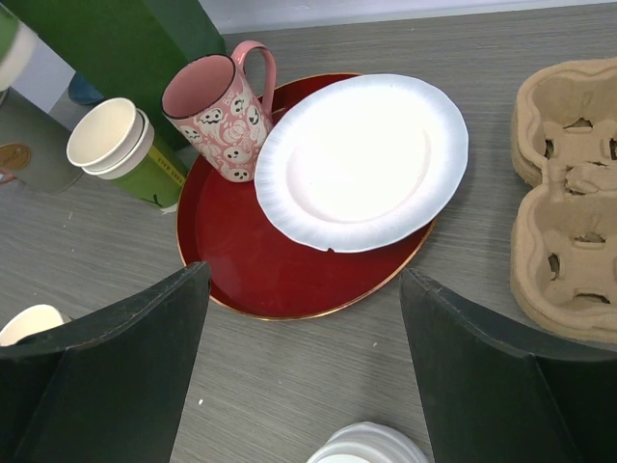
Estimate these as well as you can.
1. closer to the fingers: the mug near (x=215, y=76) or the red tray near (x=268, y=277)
the red tray
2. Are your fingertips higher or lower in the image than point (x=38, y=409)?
higher
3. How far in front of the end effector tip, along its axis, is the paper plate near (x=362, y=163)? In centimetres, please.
approx. 21.9 centimetres
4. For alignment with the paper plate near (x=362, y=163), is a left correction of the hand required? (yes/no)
no
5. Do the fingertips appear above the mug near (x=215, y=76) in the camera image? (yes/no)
no
